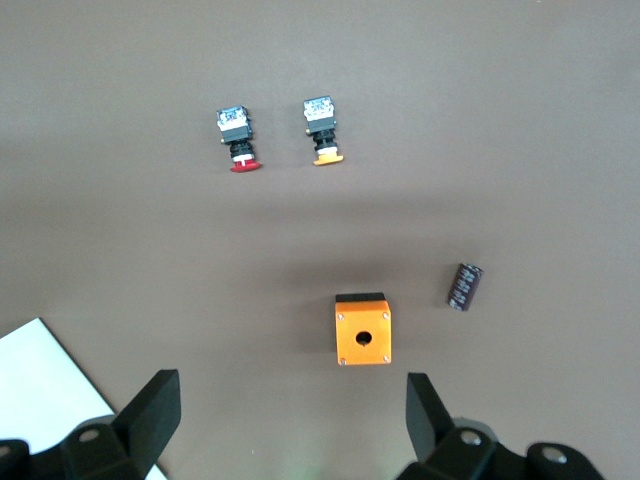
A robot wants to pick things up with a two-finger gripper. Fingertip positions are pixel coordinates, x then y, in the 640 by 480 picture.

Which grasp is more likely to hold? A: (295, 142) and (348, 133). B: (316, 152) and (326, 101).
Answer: A

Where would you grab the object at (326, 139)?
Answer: [[300, 136], [343, 126]]

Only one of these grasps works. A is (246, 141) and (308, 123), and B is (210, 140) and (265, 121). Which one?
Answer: B

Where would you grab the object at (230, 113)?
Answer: [[217, 144], [261, 135]]

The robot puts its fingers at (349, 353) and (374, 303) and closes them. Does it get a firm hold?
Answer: No

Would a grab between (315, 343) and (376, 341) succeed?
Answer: No

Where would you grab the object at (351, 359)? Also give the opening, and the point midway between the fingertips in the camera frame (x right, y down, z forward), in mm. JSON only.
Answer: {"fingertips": [[329, 329], [394, 326]], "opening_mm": 90, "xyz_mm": [55, 121, 542]}

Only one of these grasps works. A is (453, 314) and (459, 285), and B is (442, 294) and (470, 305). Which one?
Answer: B

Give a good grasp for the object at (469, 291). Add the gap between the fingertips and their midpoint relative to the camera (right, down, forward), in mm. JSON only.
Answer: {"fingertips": [[434, 288], [488, 284]], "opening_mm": 76, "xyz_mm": [198, 64, 550]}

